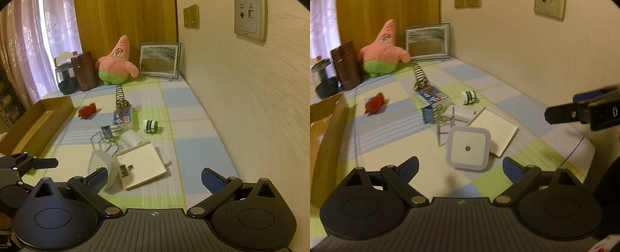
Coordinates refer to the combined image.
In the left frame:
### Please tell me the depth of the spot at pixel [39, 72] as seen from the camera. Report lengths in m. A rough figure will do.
~1.30 m.

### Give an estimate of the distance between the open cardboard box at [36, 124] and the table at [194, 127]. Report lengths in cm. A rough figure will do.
~63 cm.

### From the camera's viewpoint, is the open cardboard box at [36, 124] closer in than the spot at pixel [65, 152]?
No.

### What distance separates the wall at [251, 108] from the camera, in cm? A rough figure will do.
~20 cm.

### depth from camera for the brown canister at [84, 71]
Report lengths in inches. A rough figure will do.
~24 in.

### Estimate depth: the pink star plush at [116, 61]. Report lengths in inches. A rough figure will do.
~23 in.

